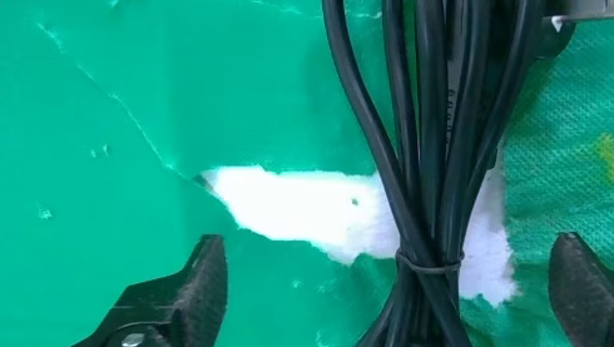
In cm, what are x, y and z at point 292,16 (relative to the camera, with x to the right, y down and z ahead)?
(-0.4, -5.1, 18.7)

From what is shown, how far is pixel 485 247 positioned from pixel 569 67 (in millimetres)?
61

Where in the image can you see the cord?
(425, 170)

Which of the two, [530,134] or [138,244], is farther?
[138,244]

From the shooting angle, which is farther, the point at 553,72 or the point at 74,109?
the point at 74,109

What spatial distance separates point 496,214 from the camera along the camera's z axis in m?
0.174

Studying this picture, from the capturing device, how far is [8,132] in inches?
9.45

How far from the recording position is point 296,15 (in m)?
0.187

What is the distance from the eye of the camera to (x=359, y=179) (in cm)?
18.8

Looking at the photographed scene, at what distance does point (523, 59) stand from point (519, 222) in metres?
0.065

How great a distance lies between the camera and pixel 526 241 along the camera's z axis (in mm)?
172

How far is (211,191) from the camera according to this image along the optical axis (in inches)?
8.36

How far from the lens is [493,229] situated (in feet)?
0.570

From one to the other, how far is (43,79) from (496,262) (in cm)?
18.7

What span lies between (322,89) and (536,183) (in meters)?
0.077

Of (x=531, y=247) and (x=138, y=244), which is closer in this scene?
(x=531, y=247)

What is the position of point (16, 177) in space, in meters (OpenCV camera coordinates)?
(-0.123, 0.002, 0.243)

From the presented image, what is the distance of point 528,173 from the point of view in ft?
0.548
